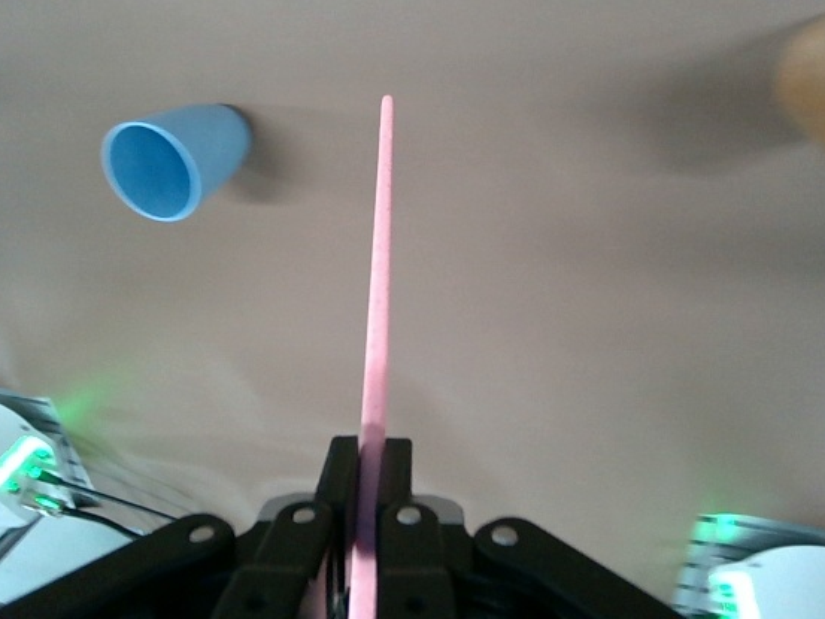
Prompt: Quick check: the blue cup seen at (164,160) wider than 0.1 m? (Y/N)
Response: N.

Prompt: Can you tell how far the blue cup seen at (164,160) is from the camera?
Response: 48.9 cm.

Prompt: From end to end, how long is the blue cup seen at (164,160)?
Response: 11.9 cm.

